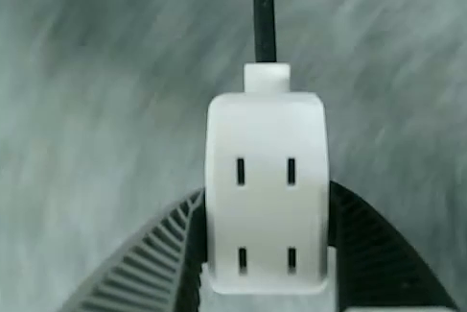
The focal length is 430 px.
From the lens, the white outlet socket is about 0.11 metres away.
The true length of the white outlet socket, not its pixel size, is 0.06 metres.
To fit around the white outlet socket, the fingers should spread 0.03 metres.
